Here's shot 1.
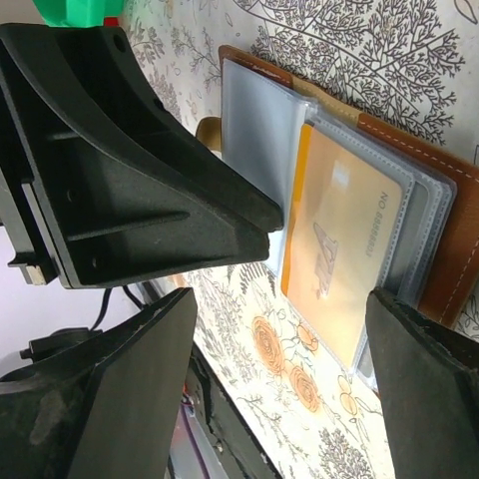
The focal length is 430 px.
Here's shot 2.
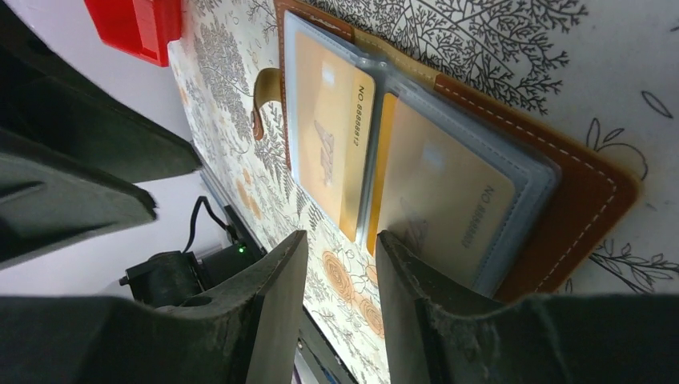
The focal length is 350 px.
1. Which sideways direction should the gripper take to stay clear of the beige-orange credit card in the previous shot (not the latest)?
left
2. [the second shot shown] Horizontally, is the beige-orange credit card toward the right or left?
right
